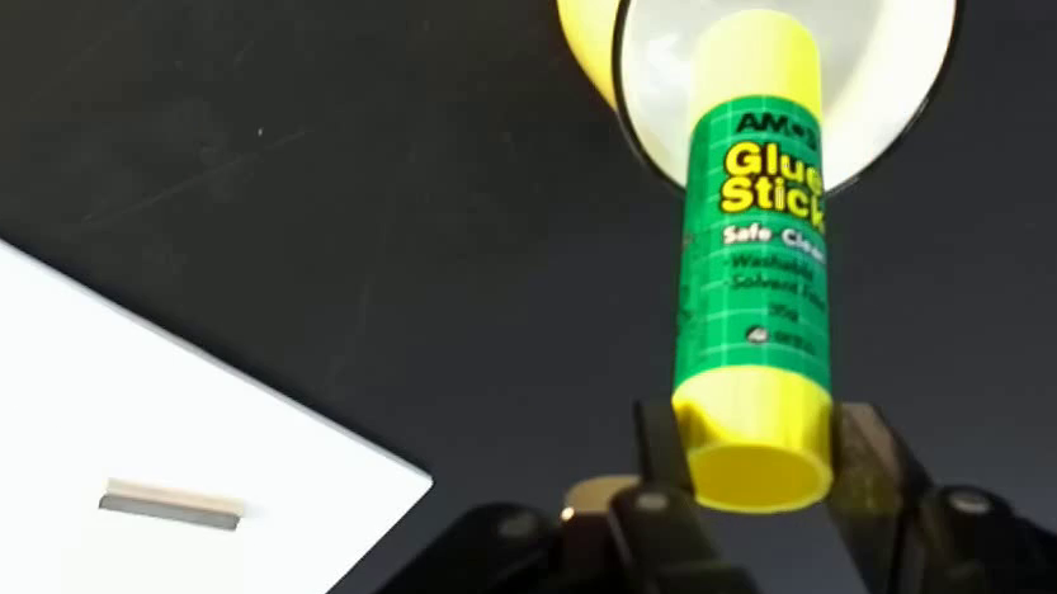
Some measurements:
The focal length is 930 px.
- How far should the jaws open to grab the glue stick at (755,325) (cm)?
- 2.7 cm
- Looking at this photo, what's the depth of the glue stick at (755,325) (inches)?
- 6.4 in
